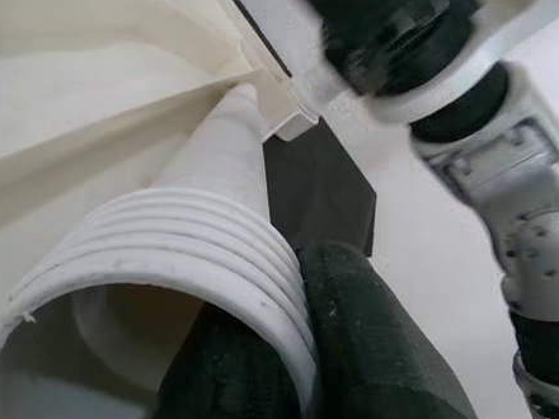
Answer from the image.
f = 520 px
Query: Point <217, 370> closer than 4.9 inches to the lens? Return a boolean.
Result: true
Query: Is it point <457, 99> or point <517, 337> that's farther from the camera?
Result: point <517, 337>
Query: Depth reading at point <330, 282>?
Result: 3.0 inches
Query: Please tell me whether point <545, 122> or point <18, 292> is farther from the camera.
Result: point <545, 122>
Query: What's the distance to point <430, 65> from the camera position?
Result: 7.7 inches
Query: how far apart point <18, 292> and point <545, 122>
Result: 8.8 inches
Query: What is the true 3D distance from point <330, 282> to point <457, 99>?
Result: 6.4 inches
